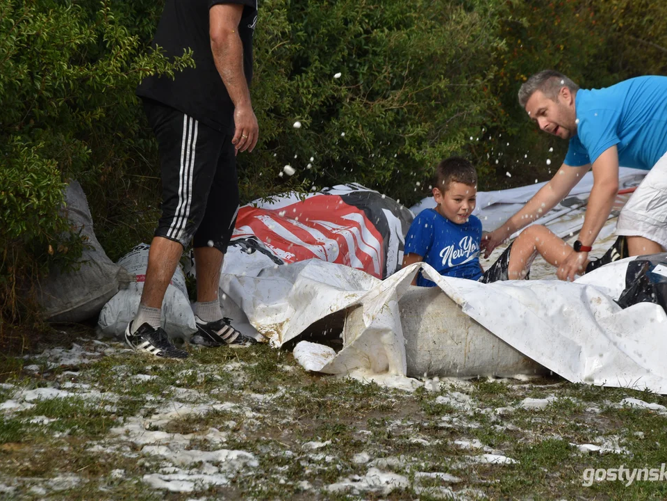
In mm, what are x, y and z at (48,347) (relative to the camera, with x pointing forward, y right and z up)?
(6699, -1214, -413)

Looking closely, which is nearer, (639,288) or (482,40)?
(639,288)

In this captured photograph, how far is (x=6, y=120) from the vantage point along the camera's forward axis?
5.96 meters

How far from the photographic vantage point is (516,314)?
264 inches

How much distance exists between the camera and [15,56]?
5.93 m

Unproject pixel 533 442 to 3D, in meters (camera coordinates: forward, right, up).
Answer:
(5.08, 0.65, -0.62)

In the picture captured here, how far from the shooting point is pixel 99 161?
8168mm

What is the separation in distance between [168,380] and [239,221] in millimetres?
3935

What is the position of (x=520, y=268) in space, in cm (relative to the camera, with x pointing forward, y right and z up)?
(858, 102, -10)

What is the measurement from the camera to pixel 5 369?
232 inches

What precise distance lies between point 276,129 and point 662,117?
114 inches

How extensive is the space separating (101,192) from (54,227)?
239 cm

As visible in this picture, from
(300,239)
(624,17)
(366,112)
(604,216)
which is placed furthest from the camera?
(624,17)

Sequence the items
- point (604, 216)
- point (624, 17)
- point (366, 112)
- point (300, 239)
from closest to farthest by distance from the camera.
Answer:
point (604, 216) < point (300, 239) < point (366, 112) < point (624, 17)

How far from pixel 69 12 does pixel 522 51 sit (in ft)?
43.6

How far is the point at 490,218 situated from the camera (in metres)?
13.1

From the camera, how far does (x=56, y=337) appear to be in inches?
276

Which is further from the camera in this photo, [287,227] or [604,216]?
[287,227]

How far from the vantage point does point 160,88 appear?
6.81 metres

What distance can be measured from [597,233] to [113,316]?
267 cm

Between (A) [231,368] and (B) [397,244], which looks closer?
(A) [231,368]

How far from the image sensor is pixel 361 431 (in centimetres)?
523

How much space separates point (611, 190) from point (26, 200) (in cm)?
344
